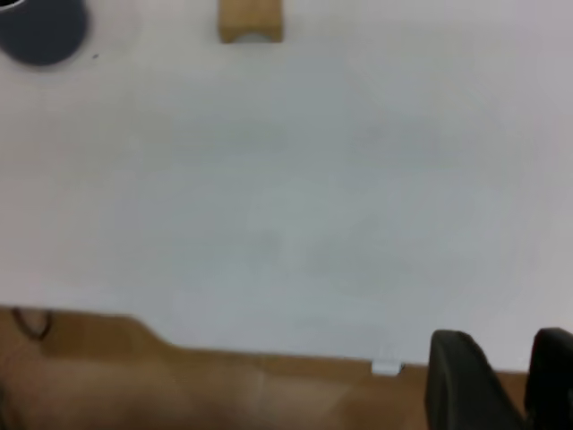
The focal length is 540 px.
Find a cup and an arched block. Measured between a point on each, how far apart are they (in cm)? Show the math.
Cup: pixel (44, 31), depth: about 53.3 cm
Arched block: pixel (251, 20), depth: about 51.0 cm
Difference across the image: about 20.2 cm
Depth difference = 53.3 - 51.0 = 2.3 cm
Distance = sqrt(difference across the image^2 + depth difference^2) = sqrt(20.2^2 + 2.3^2) = 20.3 cm
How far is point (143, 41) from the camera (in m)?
0.54
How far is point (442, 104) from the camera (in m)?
0.51
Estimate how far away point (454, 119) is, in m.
0.51
